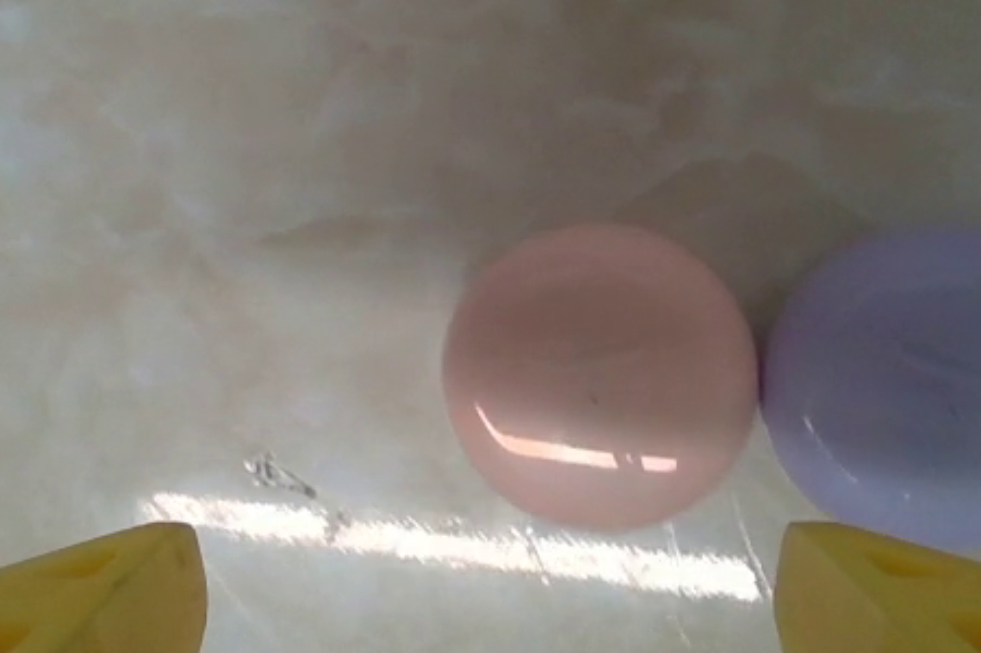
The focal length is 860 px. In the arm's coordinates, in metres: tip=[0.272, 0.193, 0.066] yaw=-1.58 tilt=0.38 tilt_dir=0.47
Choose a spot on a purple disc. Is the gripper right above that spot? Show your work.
Purple disc: pixel (938, 386)
Where the gripper would land: (534, 446)
Gap right in the picture ≈ 0.057 m
Gap up in the picture ≈ 0.012 m
Picture right, in the arm's axes = (cos(yaw), sin(yaw)) = (cos(-1.58), sin(-1.58)) = (-0.009, -1.000)
Picture up, in the arm's axes = (-sin(yaw), cos(yaw)) = (1.000, -0.009)
Move = gap right × picture right + gap up × picture up = 0.057 × (-0.009, -1.000) + 0.012 × (1.000, -0.009) = (0.011, -0.057) m
Target = tip + move = (0.272, 0.193) + (0.011, -0.057) = (0.283, 0.136) m
Distance to move = √(0.011² + (-0.057)²) = 0.058 m
Lined up (within 0.02 m)? 0.058 ≥ 0.02, so no
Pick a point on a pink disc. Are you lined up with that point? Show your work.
Pink disc: pixel (601, 375)
Where the gripper would land: (534, 446)
Gap right in the picture ≈ 0.010 m
Gap up in the picture ≈ 0.012 m
Picture right, in the arm's axes = (cos(yaw), sin(yaw)) = (cos(-1.58), sin(-1.58)) = (-0.009, -1.000)
Picture up, in the arm's axes = (-sin(yaw), cos(yaw)) = (1.000, -0.009)
Move = gap right × picture right + gap up × picture up = 0.010 × (-0.009, -1.000) + 0.012 × (1.000, -0.009) = (0.012, -0.010) m
Target = tip + move = (0.272, 0.193) + (0.012, -0.010) = (0.284, 0.183) m
Distance to move = √(0.012² + (-0.010)²) = 0.016 m
Lined up (within 0.02 m)? 0.016 < 0.02, so yes
